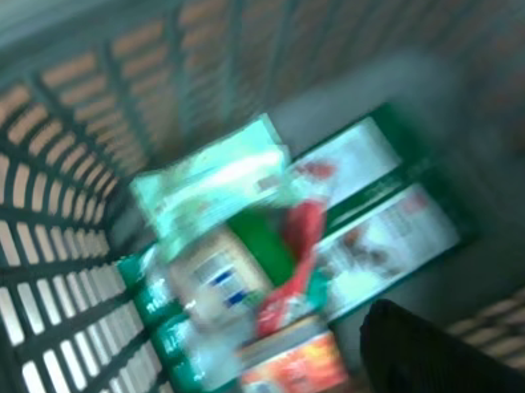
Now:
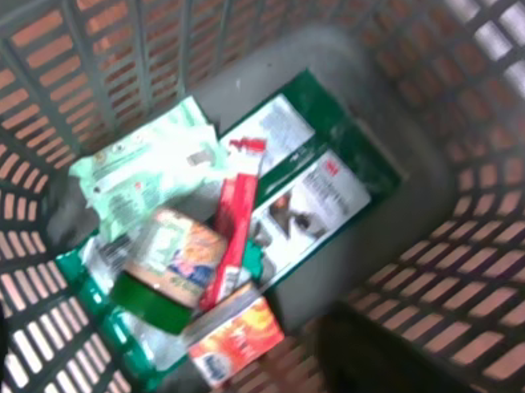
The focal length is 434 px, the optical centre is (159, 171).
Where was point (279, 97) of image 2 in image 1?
[362, 124]
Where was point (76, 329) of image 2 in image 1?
[130, 336]
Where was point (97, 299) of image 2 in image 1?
[151, 309]
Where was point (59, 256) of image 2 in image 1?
[120, 260]
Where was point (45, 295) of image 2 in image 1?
[104, 298]
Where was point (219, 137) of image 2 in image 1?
[292, 160]
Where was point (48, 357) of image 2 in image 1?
[104, 362]
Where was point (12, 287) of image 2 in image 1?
[76, 287]
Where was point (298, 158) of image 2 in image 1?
[375, 191]
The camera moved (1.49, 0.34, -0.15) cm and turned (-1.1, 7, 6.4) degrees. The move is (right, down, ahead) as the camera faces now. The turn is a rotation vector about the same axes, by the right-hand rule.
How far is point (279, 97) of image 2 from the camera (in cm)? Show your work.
In image 1: (362, 124)
Lens distortion: small
Without the rotation = (362, 124) rotated by (1.1, -7, -6.4) degrees = (295, 99)
Disparity in x = 295 - 279 = 16 px
Pixels from centre = 295 - 159 = 136 px
Depth = (focal length · move right - pixels from centre · move ahead) / disparity = (434 · 1.49 - 136 · (-0.15)) / 16 = (646.66 - (-20.4)) / 16 = 667.06 / 16 = 41.7 cm
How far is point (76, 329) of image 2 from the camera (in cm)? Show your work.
In image 1: (130, 336)
Lens distortion: small
Without the rotation = (130, 336) rotated by (1.1, -7, -6.4) degrees = (95, 334)
Disparity in x = 95 - 76 = 19 px
Pixels from centre = 95 - 159 = -64 px
Depth = (focal length · move right - pixels from centre · move ahead) / disparity = (434 · 1.49 - (-64) · (-0.15)) / 19 = (646.66 - 9.6) / 19 = 637.06 / 19 = 33.5 cm
